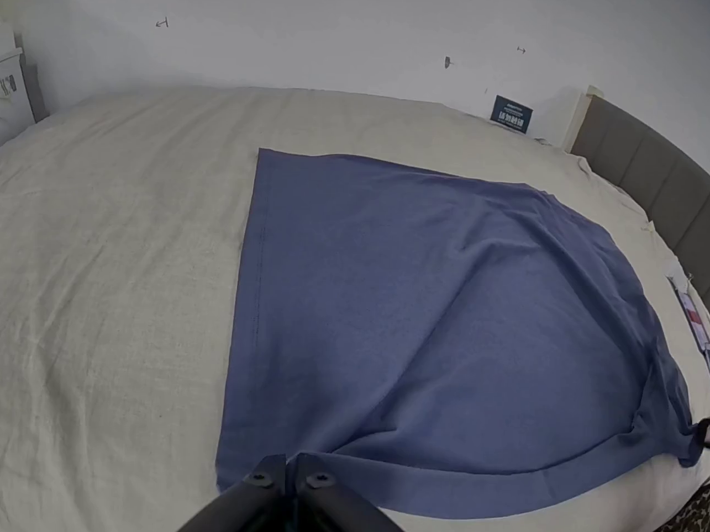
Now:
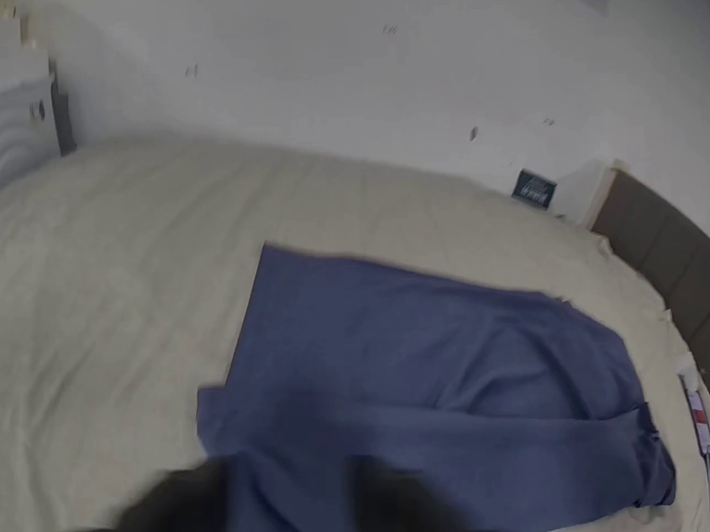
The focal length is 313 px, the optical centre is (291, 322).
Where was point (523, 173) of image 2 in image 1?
[499, 98]
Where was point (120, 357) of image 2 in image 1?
[132, 251]
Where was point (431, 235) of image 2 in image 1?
[415, 143]
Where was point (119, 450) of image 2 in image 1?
[140, 326]
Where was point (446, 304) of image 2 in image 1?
[438, 191]
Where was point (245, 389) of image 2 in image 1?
[261, 258]
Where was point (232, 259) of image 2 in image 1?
[229, 165]
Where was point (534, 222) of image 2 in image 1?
[514, 141]
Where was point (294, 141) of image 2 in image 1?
[270, 79]
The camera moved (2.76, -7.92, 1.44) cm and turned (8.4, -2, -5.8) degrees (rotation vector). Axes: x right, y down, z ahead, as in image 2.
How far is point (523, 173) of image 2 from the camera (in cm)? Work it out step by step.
Same point in image 1: (499, 98)
Lens distortion: too large to triangulate
Estimated depth: about 84.0 cm
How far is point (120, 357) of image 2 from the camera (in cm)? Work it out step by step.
Same point in image 1: (132, 251)
Lens distortion: too large to triangulate
Estimated depth: about 28.1 cm
